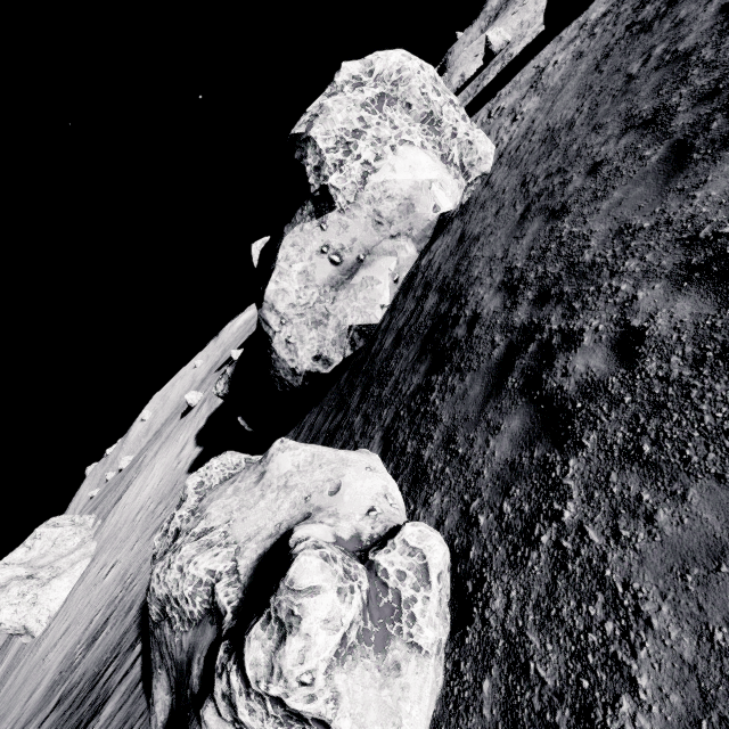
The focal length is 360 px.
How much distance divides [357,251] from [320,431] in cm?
721

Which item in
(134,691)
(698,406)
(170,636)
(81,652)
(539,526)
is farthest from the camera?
(81,652)

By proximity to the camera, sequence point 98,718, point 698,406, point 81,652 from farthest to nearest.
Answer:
1. point 81,652
2. point 98,718
3. point 698,406

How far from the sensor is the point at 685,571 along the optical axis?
7.86ft

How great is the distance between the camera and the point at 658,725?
6.73 feet

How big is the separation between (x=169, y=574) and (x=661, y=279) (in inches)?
280

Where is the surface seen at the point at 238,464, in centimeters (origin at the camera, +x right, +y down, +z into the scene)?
(-259, 205, 750)

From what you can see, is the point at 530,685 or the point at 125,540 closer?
the point at 530,685

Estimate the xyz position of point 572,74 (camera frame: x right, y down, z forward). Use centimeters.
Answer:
(859, -1198, 1506)

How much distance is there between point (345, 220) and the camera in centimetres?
1411

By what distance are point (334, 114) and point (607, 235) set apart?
37.7 feet

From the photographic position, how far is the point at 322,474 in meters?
5.33

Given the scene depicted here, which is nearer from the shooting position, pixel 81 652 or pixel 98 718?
pixel 98 718

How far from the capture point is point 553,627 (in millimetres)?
2828

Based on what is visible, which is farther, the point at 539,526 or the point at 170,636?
the point at 170,636

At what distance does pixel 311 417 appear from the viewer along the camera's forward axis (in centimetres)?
1731

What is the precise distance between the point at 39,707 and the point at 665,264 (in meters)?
33.8

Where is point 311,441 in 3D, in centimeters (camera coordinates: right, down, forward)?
(-206, 300, 1420)

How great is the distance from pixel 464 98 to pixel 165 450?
47.7 metres

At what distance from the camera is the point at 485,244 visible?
10734mm

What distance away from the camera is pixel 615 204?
6.18 meters

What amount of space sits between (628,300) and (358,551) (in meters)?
4.33

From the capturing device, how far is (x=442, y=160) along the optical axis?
14734mm
